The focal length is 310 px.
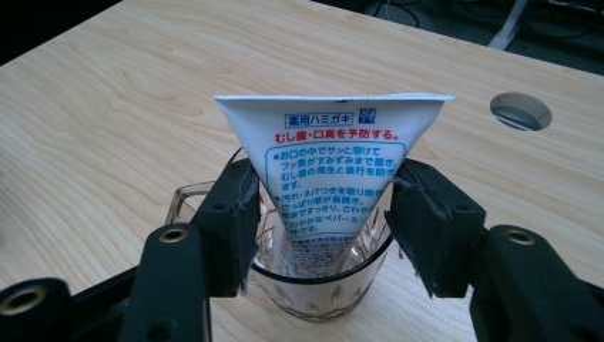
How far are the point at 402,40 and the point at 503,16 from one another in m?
1.520

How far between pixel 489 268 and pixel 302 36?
360mm

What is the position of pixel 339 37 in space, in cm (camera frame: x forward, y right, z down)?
(36.6, 4.5, -15.7)

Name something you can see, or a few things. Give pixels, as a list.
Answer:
- clear glass cup (314, 285)

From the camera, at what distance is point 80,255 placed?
0.748 feet

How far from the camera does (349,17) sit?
15.34 inches

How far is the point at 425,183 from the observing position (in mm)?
86

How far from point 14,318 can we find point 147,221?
20.2 cm

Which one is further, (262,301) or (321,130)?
(262,301)

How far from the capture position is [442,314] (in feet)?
0.606

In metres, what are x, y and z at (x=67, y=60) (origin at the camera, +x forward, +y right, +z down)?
(0.384, -0.292, -0.138)

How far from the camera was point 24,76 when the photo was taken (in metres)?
0.371

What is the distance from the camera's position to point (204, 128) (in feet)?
0.962

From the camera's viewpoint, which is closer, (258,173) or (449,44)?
(258,173)

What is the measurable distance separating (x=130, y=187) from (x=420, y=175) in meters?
0.247

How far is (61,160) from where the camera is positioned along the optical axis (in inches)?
11.24

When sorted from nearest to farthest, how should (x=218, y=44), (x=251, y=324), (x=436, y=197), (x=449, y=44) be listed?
1. (x=436, y=197)
2. (x=251, y=324)
3. (x=449, y=44)
4. (x=218, y=44)

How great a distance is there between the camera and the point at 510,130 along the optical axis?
0.863ft
